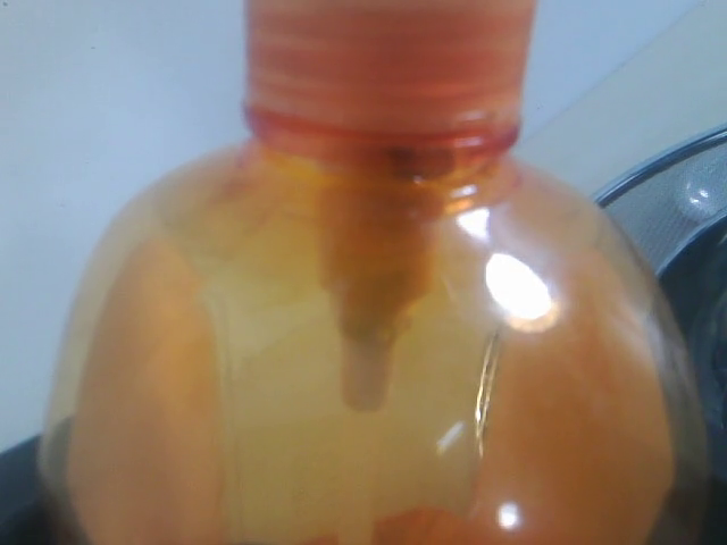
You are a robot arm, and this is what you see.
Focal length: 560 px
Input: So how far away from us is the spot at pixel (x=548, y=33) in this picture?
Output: about 42.3 centimeters
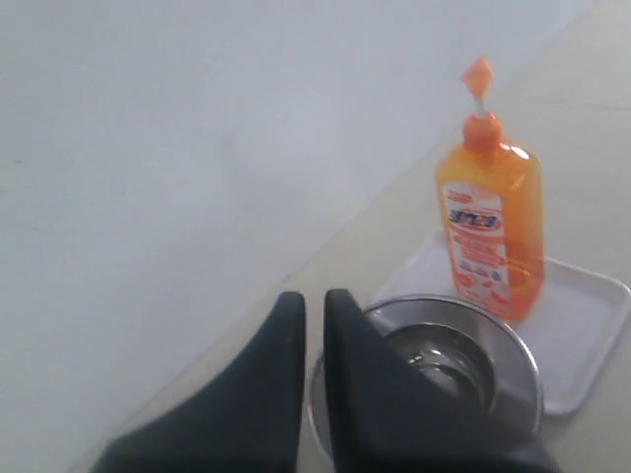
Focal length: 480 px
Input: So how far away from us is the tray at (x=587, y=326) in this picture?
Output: about 54.2 centimeters
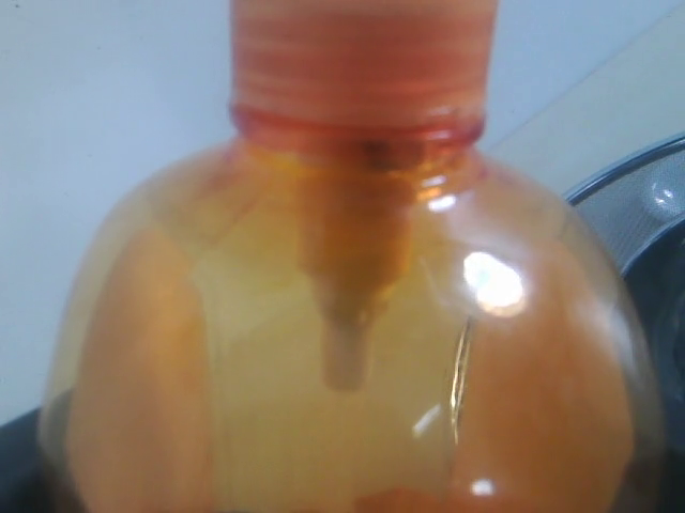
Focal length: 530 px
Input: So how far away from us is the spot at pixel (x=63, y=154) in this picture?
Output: about 32.9 centimeters
